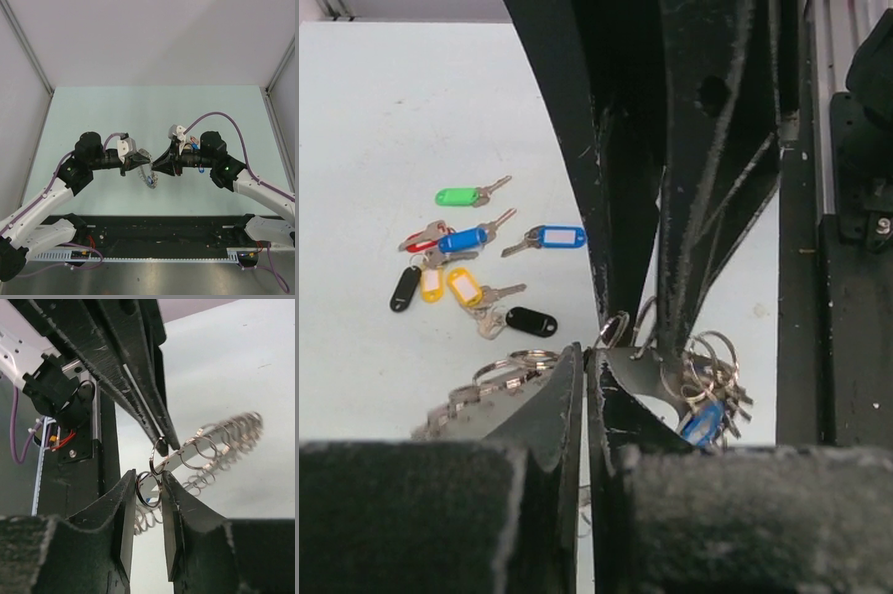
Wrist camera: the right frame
camera range to the spot at pixel <547, 25>	13cm.
camera range to the loose keys near <464, 288>	45cm.
camera range to the spot at pixel <622, 422>	9cm.
camera range to the spot at pixel <829, 348>	40cm.
